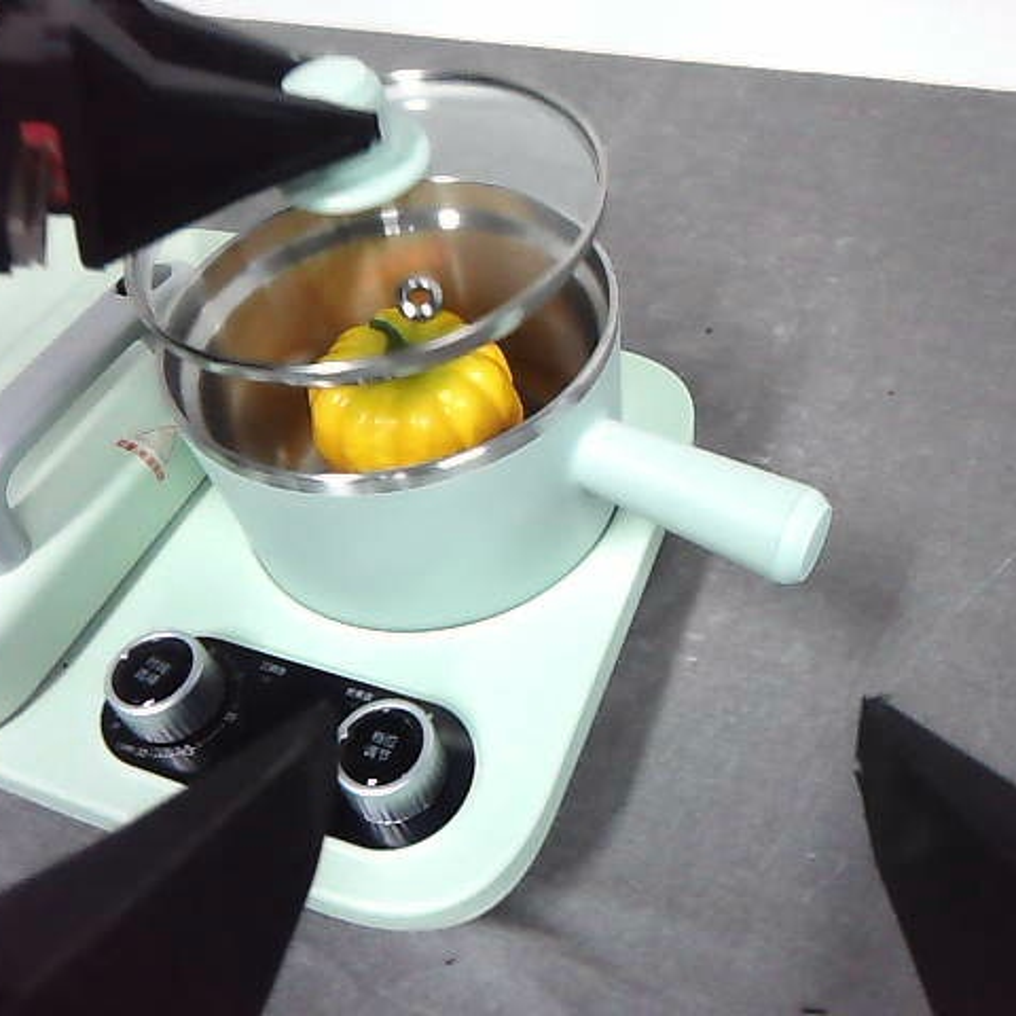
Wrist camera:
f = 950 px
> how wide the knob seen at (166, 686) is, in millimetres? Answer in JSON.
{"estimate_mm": 37}
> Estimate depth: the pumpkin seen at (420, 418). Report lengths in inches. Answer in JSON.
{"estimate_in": 13.8}
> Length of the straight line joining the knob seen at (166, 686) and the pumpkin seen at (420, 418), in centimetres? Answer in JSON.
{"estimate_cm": 12.4}
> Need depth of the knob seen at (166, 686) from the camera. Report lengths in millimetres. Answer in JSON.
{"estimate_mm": 311}
